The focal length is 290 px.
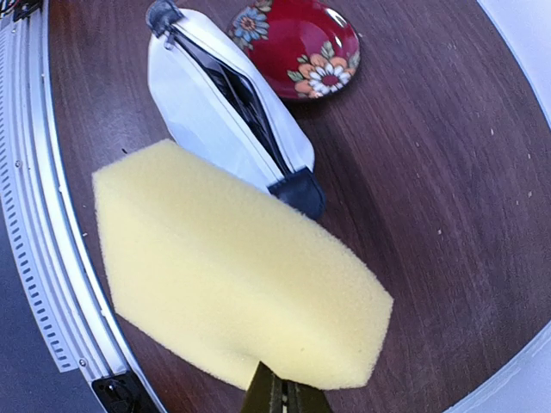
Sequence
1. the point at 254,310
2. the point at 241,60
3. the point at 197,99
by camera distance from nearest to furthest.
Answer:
the point at 254,310 < the point at 241,60 < the point at 197,99

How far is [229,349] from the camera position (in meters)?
0.074

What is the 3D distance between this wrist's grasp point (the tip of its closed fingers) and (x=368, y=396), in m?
0.282

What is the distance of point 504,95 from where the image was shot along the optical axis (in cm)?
33.2

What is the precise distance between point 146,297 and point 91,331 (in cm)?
29.6

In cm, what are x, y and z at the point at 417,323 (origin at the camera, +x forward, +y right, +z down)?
(29.7, 16.2, 14.0)

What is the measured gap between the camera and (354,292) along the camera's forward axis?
6.5 cm

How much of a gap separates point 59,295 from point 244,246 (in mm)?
352

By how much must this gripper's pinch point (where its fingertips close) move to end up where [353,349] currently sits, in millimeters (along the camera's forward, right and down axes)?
(-35, 14, -23)

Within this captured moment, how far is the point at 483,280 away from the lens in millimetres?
305

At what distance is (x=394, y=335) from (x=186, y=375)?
0.242m

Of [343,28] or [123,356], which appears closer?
[123,356]

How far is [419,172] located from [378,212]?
7.3cm

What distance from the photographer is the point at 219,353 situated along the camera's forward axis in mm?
78

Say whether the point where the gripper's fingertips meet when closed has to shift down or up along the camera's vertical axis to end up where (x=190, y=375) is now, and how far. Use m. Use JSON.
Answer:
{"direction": "down", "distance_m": 0.138}

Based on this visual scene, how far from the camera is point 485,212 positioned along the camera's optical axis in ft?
1.027

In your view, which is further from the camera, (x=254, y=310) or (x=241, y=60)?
(x=241, y=60)

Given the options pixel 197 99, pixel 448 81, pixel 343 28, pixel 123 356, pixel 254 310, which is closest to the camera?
pixel 254 310

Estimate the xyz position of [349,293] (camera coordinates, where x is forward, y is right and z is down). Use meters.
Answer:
(0.065, 0.016, 0.021)

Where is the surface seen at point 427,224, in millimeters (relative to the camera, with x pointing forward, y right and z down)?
(308, 170, 23)

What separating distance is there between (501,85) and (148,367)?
2.033ft

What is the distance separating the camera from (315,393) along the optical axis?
0.210 feet

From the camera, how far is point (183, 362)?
11.05 inches

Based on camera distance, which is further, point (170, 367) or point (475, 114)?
point (475, 114)

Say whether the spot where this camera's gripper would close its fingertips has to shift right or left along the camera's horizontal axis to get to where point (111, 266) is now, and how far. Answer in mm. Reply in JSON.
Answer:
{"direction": "left", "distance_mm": 54}

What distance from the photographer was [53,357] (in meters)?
0.266

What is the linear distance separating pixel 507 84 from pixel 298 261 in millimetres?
488
